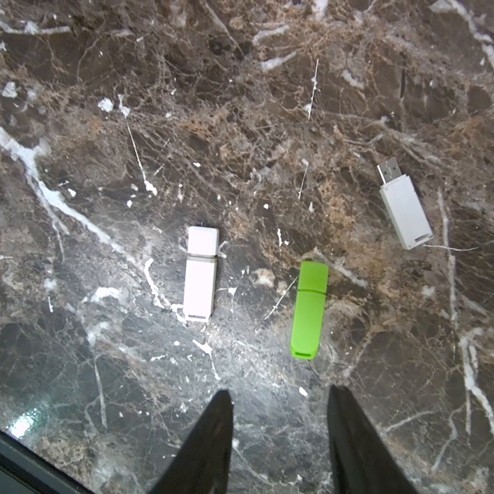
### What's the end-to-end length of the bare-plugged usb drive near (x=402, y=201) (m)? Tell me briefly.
About 0.053 m.

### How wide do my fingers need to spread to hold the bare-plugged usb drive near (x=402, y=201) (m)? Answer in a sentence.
It measures about 0.020 m.

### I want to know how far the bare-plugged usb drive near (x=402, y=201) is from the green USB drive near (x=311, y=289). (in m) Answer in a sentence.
They're about 0.076 m apart.

